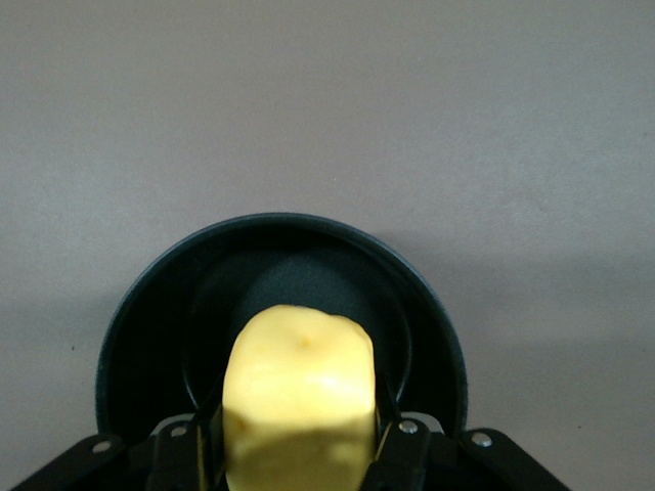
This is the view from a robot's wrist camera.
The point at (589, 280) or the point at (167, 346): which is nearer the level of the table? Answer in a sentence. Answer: It's the point at (589, 280).
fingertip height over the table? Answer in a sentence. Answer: The tips are 10.0cm up.
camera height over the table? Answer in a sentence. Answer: The camera is at 26.3cm.
